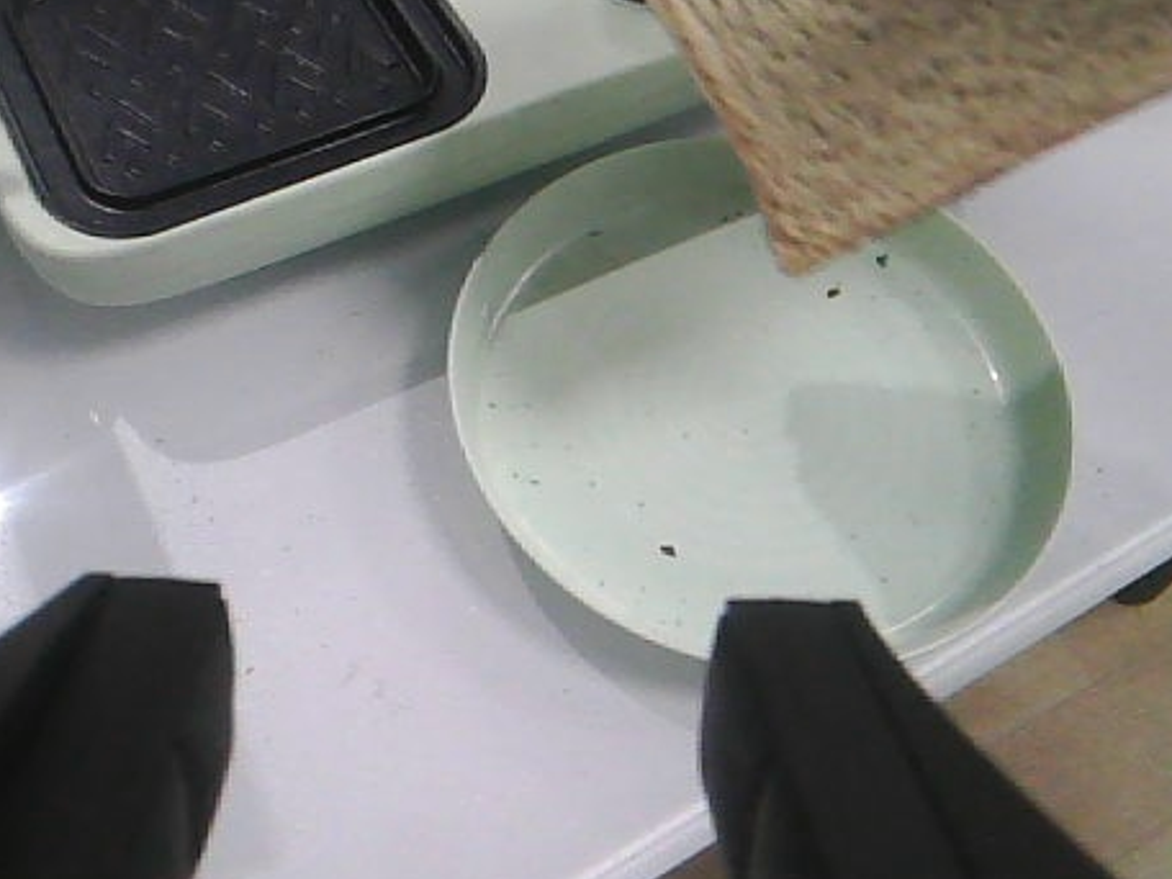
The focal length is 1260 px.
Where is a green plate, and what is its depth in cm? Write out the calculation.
Location: (695, 427)
Endpoints: (458, 310), (1055, 518)
Apparent size = √((1055 - 458)² + (518 - 310)²) = 632 px
Actual size ≈ 18.3 cm
Distance = focal length · actual size / apparent size = 1260 · 18.3 / 632 = 36.5 cm
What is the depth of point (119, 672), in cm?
9.9
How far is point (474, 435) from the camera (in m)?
0.370
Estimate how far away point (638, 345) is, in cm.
40.1
